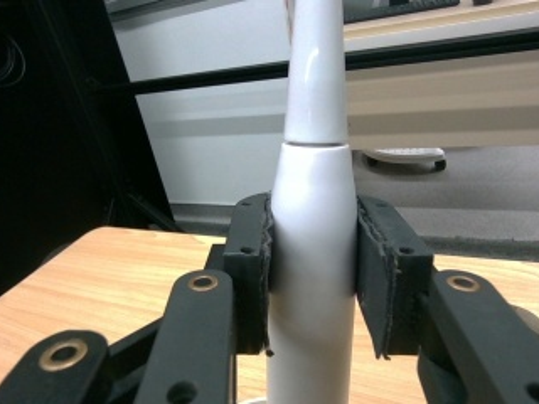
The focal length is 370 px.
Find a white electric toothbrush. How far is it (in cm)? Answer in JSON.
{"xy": [312, 191], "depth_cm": 8.9}
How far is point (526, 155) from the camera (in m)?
1.715
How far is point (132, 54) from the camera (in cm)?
149.4
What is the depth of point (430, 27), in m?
1.050
